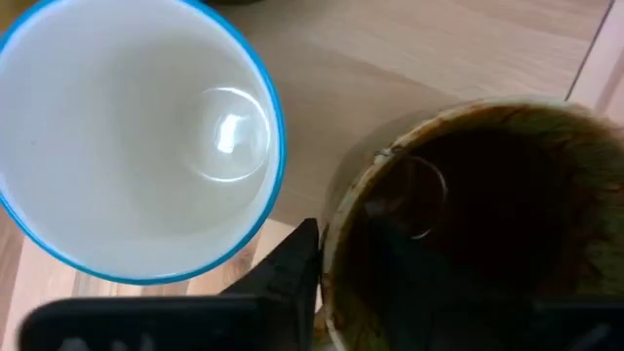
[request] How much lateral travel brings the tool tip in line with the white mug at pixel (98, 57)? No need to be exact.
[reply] Left: 7 centimetres
